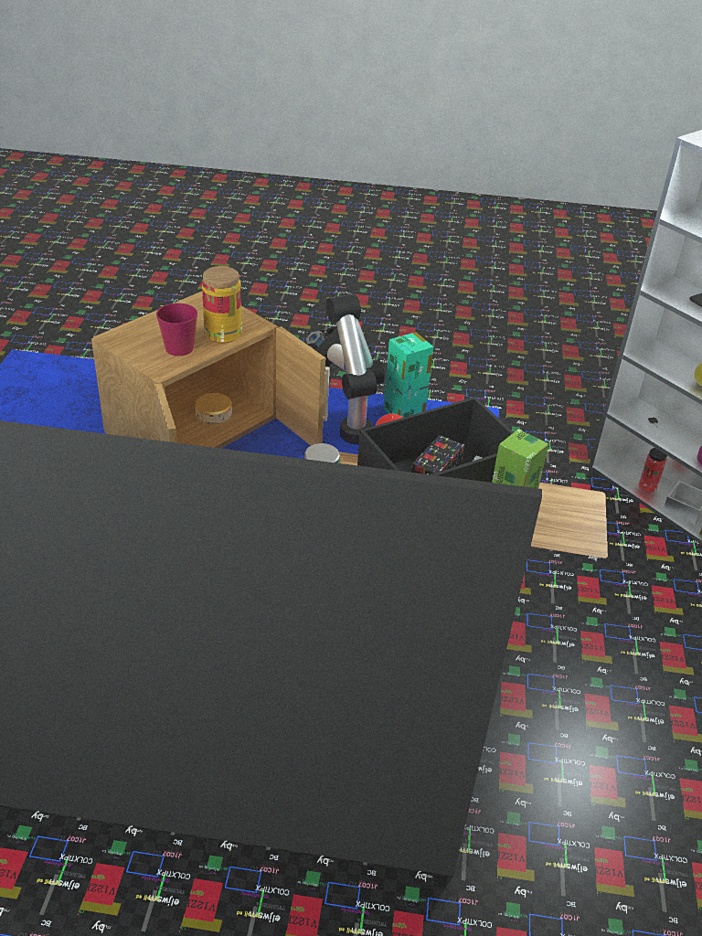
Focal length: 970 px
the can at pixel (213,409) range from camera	7.3 feet
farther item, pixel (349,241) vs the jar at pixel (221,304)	Pixel (349,241)
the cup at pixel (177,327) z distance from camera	6.5 feet
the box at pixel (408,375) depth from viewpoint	7.3 feet
